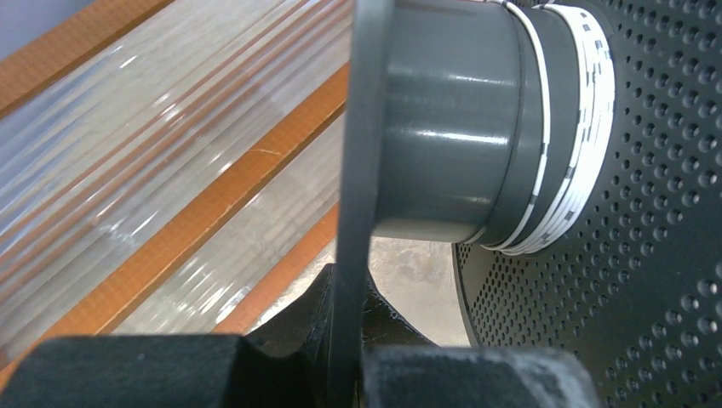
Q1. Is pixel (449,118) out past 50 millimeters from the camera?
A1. Yes

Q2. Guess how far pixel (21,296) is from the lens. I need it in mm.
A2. Approx. 307 millimeters

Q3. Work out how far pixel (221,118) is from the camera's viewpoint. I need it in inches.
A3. Approx. 14 inches

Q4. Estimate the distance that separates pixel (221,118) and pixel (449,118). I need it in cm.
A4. Approx. 31 centimeters

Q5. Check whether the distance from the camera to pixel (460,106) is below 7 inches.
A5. Yes

